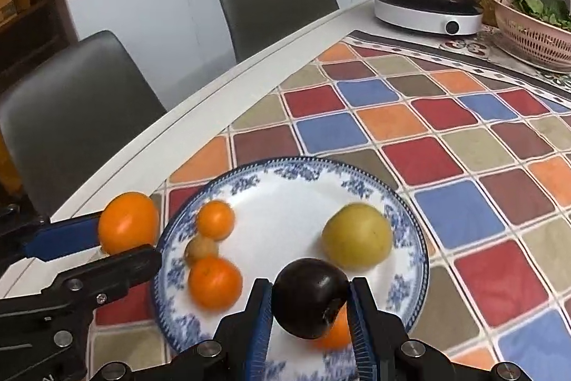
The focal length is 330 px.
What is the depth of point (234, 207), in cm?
29.0
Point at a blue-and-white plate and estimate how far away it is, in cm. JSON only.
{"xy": [283, 202], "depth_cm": 29.2}
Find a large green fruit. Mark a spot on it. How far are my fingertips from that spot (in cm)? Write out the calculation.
Where the fingertips would meet: at (312, 290), depth ≈ 12.9 cm
Large green fruit: at (356, 236), depth ≈ 21.7 cm
Forward = object depth - fingertip depth = 21.7 - 12.9 = 8.8 cm
Right of the fingertips ≈ 3.0 cm
Down from the fingertips ≈ -1.3 cm
Distance = √(forward² + right² + down²) = √(8.8² + 3.0² + (-1.3)²) = 9.4 cm
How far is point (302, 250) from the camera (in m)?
0.26
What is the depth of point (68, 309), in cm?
8.6
